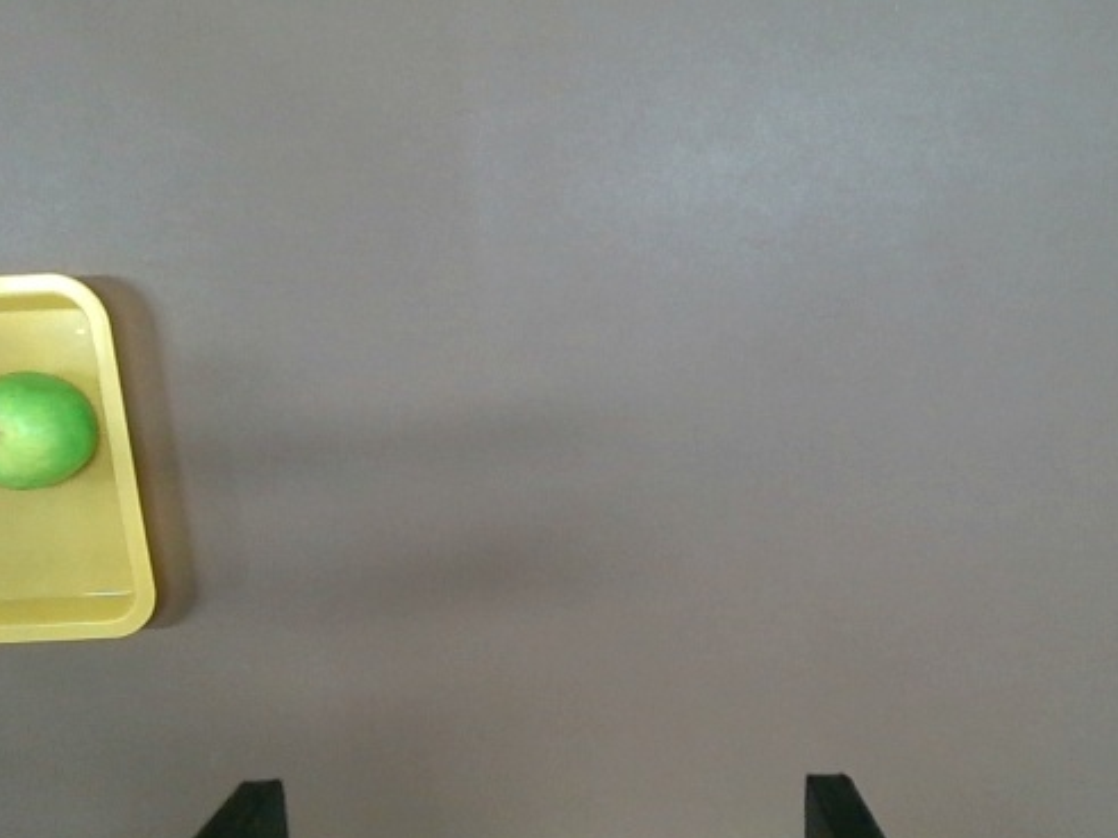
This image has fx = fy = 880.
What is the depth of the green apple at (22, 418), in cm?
59.9
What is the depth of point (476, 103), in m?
0.588
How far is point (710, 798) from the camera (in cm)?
70.3
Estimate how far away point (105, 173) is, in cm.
60.2
